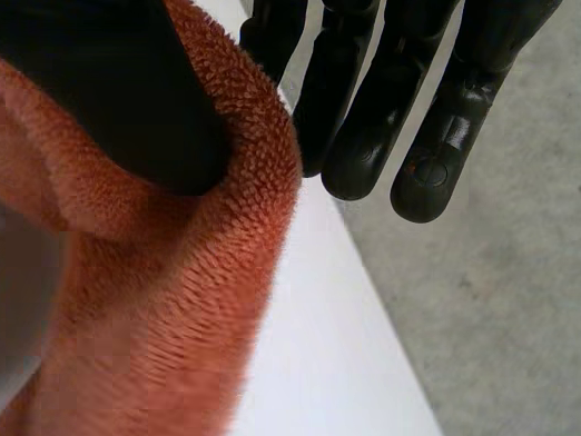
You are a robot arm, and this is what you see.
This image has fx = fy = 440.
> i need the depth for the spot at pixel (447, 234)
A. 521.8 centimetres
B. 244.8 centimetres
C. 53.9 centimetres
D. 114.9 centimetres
C
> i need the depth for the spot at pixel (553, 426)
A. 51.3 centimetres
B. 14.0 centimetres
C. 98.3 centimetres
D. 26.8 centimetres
A
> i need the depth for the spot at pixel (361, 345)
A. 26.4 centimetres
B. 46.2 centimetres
B
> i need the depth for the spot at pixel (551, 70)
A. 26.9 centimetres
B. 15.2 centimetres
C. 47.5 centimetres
C
